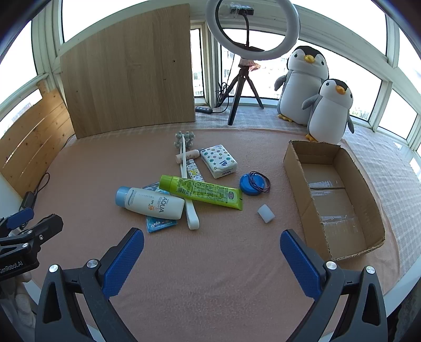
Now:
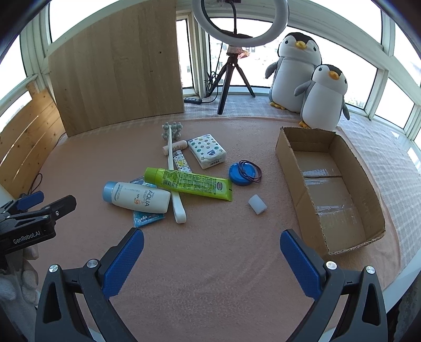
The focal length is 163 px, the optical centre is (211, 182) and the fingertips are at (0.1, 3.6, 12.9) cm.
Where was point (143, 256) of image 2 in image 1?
[154, 260]
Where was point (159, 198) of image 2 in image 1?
[174, 205]
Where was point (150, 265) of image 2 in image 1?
[162, 268]
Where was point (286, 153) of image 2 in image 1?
[294, 165]
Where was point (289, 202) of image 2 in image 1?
[295, 212]
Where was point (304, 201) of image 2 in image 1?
[309, 211]
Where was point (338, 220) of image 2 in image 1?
[340, 229]
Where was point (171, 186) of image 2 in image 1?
[185, 194]
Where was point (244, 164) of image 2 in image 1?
[254, 175]
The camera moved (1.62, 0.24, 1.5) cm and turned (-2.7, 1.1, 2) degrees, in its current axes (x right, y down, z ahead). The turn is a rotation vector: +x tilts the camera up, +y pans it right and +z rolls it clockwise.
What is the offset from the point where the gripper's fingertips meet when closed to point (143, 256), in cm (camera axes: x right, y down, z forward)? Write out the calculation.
In image 1: (154, 260)
Lens distortion: too large to triangulate
Depth by eye ≈ 22.3 cm
Right of the camera ≈ -10.8 cm
Down from the camera ≈ 11.7 cm
Offset = (right, down, depth) - fingertips = (-10.8, 11.7, 22.3) - (0.1, 3.6, 12.9) = (-10.9, 8.1, 9.4) cm
Between the fingers? no
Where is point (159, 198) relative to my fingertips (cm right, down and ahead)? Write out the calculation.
In image 1: (174, 205)
Lens distortion: small
With the camera's turn undone = (174, 205) rotated by (2.7, -1.1, -2) degrees = (172, 199)
Parallax in x = 172 - 159 = 13 px
Pixels from centre = 172 - 211 = -39 px
Depth = (focal length × move right - pixels from centre × move ahead) / parallax = (163 × 1.62 - (-39) × 1.5) / 13 = (264.06 - (-58.5)) / 13 = 322.56 / 13 = 24.8 cm
Right of the camera ≈ -8.1 cm
Down from the camera ≈ 2.5 cm
Offset = (right, down, depth) - fingertips = (-8.1, 2.5, 24.8) - (0.1, 3.6, 12.9) = (-8.2, -1.1, 11.9) cm
Between the fingers? no
